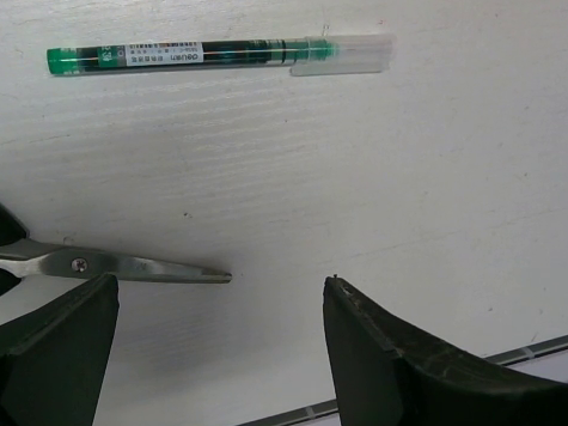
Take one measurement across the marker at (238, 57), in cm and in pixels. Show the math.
Actual size ≈ 14.4 cm
Opposite edges: (48, 64), (391, 53)
Size in pixels = √((391 − 48)² + (64 − 53)²) = 343 px
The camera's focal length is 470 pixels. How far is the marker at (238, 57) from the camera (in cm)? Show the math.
Depth = focal length × actual size / size in pixels = 470 × 14.4 / 343 = 19.7 cm
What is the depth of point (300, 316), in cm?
25.2
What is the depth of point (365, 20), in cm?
20.0
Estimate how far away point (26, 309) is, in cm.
21.7
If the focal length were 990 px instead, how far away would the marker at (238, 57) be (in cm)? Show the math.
Depth = focal length × actual size / size in pixels = 990 × 14.4 / 343 = 41.6 cm
